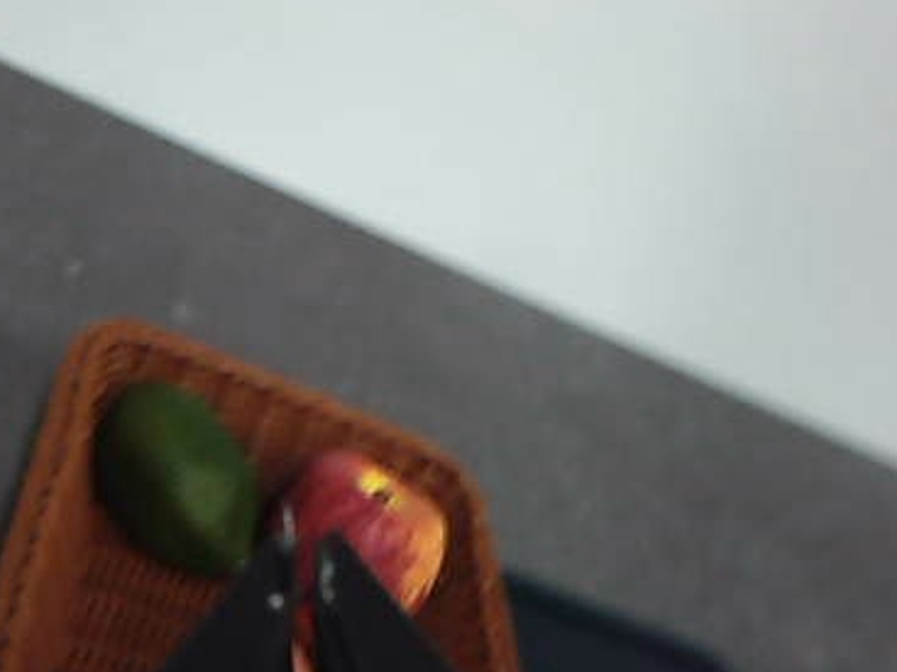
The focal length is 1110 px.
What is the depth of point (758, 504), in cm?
77.1
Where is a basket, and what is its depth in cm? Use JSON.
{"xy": [84, 617], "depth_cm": 41.2}
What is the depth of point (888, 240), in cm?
81.7
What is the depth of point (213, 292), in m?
0.645
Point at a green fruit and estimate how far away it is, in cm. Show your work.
Pixel: (177, 477)
Edges: (123, 525), (232, 438)
Apparent size = √((232 - 123)² + (525 - 438)²) = 139 px
Actual size ≈ 5.4 cm
Distance from the camera = focal length × actual size / apparent size = 1110 × 5.4 / 139 = 43.1 cm
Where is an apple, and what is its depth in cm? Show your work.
Pixel: (345, 494)
Edges: (289, 514), (445, 543)
Apparent size = √((445 - 289)² + (543 - 514)²) = 159 px
Actual size ≈ 6.3 cm
Distance from the camera = focal length × actual size / apparent size = 1110 × 6.3 / 159 = 44.0 cm
